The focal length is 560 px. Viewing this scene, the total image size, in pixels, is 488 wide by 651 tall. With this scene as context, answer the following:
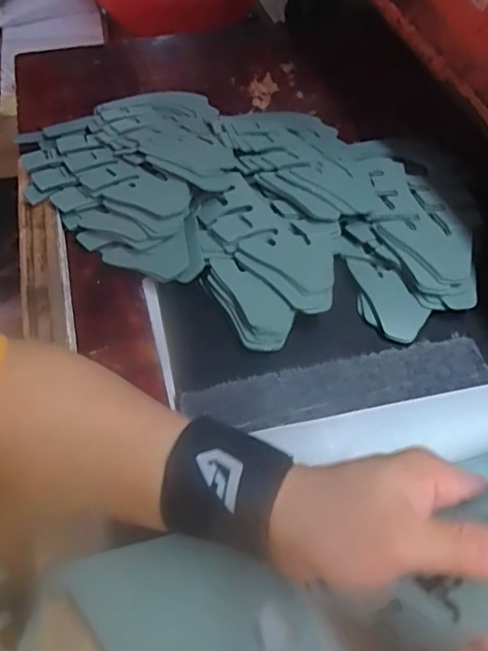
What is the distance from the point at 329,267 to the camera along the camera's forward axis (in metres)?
0.446

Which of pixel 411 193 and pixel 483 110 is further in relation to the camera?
pixel 411 193

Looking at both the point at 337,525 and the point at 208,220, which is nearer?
the point at 337,525

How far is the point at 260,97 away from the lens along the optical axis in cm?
62.0

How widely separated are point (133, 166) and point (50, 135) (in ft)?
0.344

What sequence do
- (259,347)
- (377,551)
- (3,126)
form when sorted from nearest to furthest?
(377,551) → (259,347) → (3,126)

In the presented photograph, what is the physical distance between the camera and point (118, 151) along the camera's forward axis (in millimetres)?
494

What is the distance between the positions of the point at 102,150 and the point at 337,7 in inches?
20.64

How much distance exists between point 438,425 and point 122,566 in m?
0.213

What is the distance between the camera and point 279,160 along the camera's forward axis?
492 millimetres

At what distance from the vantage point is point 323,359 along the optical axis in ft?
1.449

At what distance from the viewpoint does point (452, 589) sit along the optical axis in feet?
0.827

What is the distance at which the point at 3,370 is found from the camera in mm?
296

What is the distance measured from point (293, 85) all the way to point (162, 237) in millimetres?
312

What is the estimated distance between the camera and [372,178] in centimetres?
50.2

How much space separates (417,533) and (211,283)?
0.264m

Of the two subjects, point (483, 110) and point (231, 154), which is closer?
point (483, 110)

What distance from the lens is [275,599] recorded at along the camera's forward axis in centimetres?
31.3

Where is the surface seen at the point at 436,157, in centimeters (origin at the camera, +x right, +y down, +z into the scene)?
(19.2, -16.9, 54.7)

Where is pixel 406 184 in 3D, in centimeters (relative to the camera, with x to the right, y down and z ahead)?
(14.8, -13.1, 50.4)

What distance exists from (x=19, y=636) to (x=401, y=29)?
575 mm

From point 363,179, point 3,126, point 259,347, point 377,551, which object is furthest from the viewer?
point 3,126

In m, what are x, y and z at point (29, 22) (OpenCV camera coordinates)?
(-0.393, -0.553, 0.934)
